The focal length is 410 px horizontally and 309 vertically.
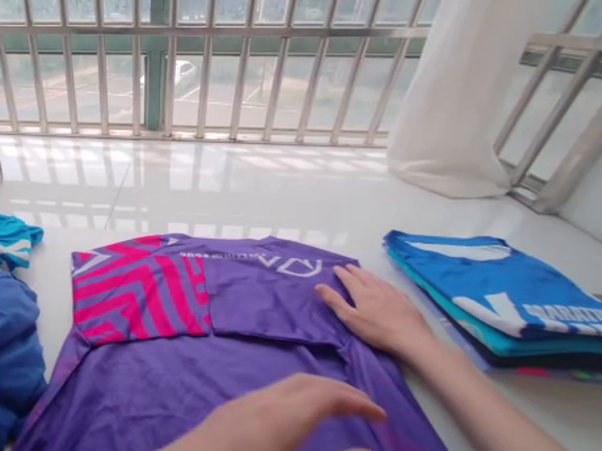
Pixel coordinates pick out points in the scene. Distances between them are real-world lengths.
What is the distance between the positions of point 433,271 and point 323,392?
0.36 meters

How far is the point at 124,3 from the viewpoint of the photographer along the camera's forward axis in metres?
0.93

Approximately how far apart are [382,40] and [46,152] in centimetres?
109.6

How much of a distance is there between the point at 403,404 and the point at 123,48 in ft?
3.62

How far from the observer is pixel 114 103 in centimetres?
106.6

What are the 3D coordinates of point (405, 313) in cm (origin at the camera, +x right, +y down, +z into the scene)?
(10.1, 12.3, 55.9)

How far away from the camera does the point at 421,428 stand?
471mm

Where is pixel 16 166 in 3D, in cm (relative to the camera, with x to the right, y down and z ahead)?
(-95.8, -24.4, 118.5)

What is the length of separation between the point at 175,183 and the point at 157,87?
43.8cm

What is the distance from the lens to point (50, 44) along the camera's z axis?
88.6cm

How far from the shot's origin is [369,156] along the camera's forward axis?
127.7 centimetres

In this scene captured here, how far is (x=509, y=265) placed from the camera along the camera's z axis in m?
0.66

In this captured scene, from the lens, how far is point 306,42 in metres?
1.07

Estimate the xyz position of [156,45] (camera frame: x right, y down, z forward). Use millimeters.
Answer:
(-359, -640, 976)

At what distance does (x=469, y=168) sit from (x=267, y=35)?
2.160 feet

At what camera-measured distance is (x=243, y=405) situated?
28.4 centimetres

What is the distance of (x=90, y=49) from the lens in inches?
36.39
